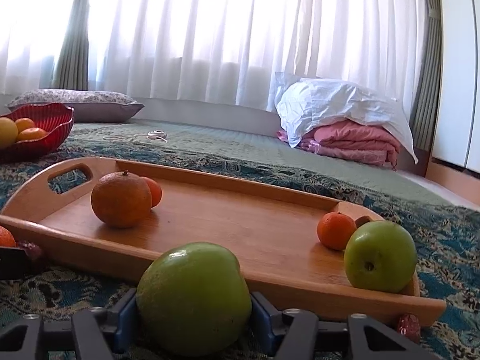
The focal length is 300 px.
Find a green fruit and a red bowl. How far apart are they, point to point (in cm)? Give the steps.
Green fruit: at (193, 298), depth ≈ 11.2 cm
Red bowl: at (54, 117), depth ≈ 59.9 cm
Offset across the image ≈ 41.8 cm
Depth offset = 59.9 − 11.2 = 48.7 cm
Straight-line distance = √(offset across the image² + depth offset²) = √(41.8² + 48.7²) = 64.2 cm
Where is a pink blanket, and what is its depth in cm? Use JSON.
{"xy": [348, 140], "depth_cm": 125.2}
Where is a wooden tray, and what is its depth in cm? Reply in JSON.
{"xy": [267, 223], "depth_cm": 31.3}
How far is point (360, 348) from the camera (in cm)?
6.7
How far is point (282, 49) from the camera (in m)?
1.48
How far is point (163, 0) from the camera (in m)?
1.47
